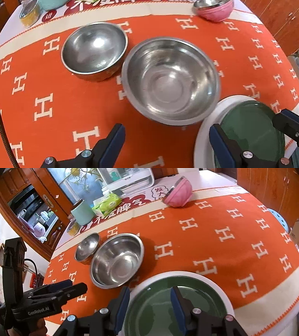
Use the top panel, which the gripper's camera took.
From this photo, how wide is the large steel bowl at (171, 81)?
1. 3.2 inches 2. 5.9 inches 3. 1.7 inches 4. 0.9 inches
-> 2
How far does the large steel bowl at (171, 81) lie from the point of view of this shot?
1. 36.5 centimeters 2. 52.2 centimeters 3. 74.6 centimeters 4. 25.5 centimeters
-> 4
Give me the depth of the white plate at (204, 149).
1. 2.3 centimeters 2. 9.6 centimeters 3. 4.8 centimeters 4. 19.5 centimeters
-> 4
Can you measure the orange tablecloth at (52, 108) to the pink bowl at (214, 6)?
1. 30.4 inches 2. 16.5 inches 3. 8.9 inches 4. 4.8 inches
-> 2
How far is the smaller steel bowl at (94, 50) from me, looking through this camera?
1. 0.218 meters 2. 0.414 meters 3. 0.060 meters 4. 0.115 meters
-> 1
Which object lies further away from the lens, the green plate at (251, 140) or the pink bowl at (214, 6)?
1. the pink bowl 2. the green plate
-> 1
